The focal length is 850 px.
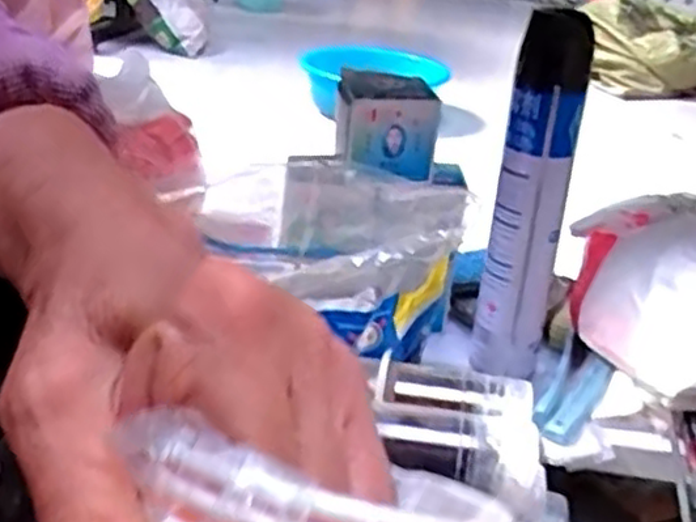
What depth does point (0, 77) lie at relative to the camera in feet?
0.907

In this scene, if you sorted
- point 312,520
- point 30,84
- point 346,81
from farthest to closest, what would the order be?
1. point 346,81
2. point 30,84
3. point 312,520

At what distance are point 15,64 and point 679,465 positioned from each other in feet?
2.093

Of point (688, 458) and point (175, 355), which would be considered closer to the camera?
point (175, 355)

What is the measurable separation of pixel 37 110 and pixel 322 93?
175.3 centimetres

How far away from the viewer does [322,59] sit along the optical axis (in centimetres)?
214.8

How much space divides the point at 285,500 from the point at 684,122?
2.669 meters

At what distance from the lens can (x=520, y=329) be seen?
0.830 meters

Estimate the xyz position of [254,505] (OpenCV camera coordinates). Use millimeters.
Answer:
(-18, 47, 165)

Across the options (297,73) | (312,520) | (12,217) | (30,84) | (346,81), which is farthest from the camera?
(297,73)

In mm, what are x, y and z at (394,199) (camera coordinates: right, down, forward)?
(37, -49, 673)

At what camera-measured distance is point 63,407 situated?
0.184 metres

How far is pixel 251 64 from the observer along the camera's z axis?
2.840 meters

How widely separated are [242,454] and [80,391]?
4.4 cm

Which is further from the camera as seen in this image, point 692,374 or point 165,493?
point 692,374

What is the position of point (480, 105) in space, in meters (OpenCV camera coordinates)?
(0.374, -0.439, 2.370)

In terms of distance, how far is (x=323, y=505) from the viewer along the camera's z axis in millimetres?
162

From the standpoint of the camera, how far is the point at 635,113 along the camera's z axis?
8.974 ft

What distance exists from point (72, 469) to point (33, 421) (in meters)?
0.014

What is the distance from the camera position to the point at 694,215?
2.647 ft

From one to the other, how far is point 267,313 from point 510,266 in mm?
613

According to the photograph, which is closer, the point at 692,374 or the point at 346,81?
the point at 692,374

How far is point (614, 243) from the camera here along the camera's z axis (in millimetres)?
843
